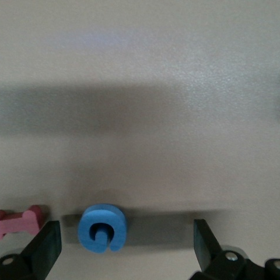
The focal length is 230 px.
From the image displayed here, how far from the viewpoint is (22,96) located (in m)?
0.135

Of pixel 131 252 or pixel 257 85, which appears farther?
pixel 131 252

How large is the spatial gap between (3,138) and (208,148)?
128 mm

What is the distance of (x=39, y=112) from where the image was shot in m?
0.137

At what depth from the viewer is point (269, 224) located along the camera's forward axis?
0.494ft

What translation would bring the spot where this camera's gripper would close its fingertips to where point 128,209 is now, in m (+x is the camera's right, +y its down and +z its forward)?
(0.002, -0.015, -0.015)

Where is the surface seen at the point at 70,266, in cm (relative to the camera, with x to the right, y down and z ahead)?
(-4.8, 8.9, 15.6)

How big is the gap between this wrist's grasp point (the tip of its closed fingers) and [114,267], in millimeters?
31

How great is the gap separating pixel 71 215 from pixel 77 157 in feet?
0.133

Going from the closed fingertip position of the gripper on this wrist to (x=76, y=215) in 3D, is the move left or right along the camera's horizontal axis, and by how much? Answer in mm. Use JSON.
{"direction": "left", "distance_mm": 33}

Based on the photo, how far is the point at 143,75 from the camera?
0.133 meters

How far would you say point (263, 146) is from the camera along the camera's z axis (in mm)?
141

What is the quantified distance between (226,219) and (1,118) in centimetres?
15.8

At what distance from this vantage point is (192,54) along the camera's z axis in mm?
131

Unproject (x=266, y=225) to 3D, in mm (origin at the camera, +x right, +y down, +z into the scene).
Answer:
(86, 58, 151)

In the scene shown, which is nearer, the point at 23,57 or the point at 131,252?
the point at 23,57

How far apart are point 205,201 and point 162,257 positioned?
0.050 meters

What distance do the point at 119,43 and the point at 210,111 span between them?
0.067m

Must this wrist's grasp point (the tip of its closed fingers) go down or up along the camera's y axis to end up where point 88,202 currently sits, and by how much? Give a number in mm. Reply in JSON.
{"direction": "up", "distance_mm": 19}

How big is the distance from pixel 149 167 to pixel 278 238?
0.103 metres

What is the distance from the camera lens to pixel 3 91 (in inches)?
5.30

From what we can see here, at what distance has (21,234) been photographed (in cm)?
15.2

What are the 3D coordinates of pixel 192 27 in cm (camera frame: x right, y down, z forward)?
(3.0, -6.4, 12.9)

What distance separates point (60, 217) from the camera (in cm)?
15.0
